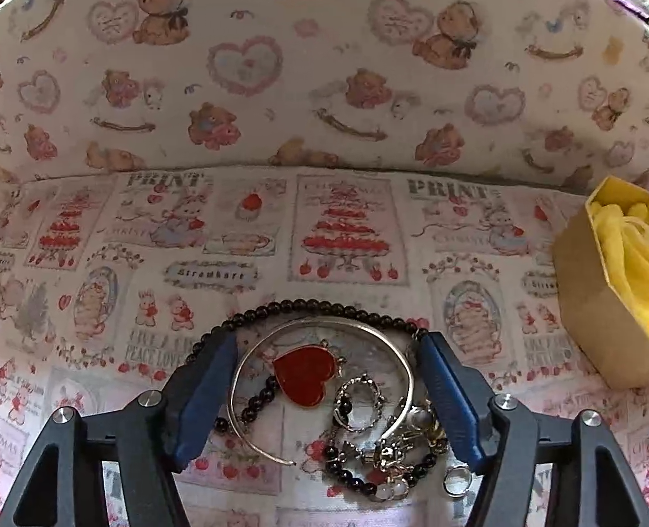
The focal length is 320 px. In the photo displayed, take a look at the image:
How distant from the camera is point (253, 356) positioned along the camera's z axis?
122 mm

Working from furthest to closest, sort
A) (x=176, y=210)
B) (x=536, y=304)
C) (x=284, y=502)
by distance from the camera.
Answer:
1. (x=176, y=210)
2. (x=536, y=304)
3. (x=284, y=502)

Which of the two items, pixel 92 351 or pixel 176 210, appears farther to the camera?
pixel 176 210

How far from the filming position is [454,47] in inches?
4.60

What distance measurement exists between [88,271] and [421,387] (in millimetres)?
168

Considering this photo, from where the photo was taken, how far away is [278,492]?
0.093 metres

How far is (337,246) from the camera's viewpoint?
0.150 meters

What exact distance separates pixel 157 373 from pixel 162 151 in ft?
0.422

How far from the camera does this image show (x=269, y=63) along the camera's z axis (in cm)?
12.9

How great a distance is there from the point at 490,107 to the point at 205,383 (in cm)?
18.3

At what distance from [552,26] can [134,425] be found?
224 mm

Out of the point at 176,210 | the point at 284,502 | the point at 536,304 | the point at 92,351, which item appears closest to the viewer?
the point at 284,502

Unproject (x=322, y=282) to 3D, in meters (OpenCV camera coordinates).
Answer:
(-0.001, 0.008, 0.139)

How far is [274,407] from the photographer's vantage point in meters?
0.111

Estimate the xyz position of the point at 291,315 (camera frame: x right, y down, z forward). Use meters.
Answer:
(-0.013, 0.021, 0.131)

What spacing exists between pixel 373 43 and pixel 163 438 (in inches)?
6.46

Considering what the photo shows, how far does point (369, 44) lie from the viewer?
120mm

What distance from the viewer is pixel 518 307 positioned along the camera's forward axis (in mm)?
135

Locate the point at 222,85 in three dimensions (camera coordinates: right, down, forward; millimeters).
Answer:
(-50, -87, 137)

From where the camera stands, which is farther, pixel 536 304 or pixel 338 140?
pixel 338 140

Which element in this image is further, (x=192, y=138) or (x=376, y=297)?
(x=192, y=138)

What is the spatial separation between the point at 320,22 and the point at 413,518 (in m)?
0.201

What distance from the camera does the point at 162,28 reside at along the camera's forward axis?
0.104 metres
